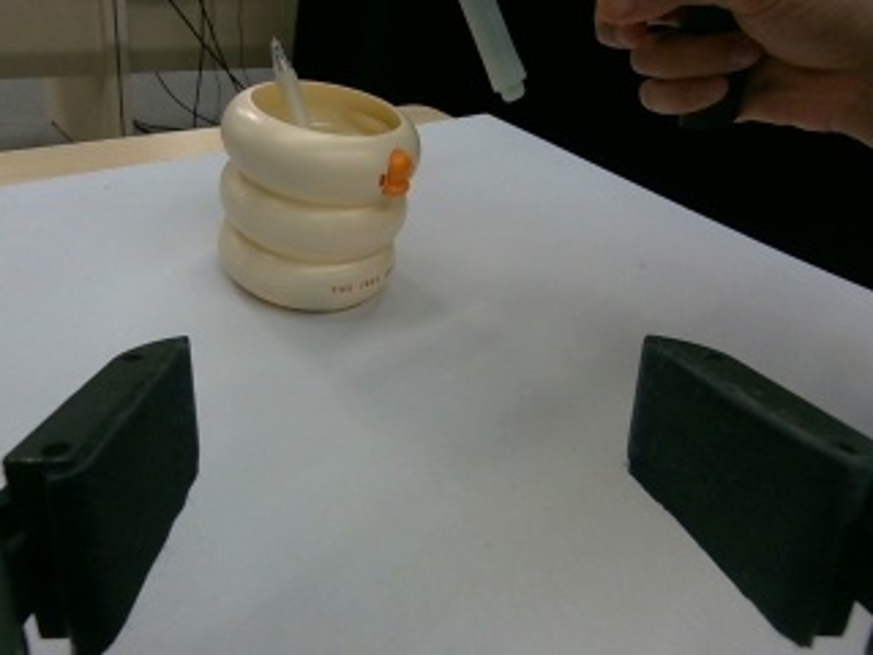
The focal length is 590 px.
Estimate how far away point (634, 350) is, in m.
0.355
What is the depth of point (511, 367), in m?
0.322
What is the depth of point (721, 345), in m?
0.376
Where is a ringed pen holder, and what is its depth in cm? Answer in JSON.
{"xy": [315, 178], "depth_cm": 27.2}
